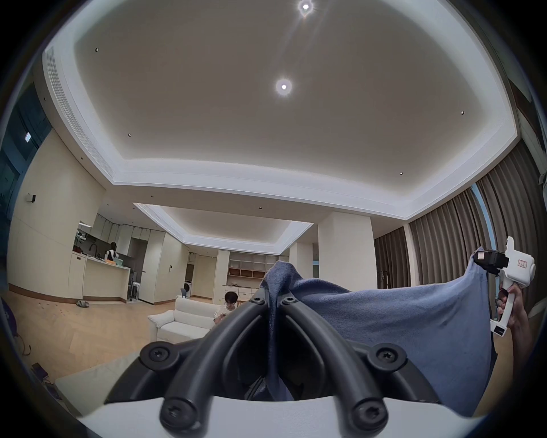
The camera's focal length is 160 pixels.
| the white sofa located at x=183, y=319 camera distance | 210 centimetres |
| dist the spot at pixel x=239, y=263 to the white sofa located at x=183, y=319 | 361 centimetres |
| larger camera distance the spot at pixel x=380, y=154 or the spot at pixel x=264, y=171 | the spot at pixel x=264, y=171 |
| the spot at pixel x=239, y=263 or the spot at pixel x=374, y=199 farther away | the spot at pixel x=239, y=263 |
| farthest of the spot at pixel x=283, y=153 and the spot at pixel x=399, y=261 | the spot at pixel x=399, y=261 |
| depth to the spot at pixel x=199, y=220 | 412 centimetres |
